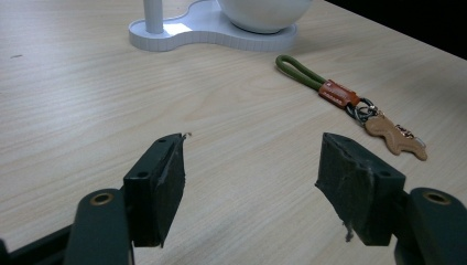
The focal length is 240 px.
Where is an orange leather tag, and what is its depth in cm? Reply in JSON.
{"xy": [333, 91], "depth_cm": 25.0}
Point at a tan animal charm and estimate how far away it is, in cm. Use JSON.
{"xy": [401, 140], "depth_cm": 21.6}
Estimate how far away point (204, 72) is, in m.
0.255
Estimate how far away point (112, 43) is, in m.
0.267
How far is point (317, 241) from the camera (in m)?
0.142
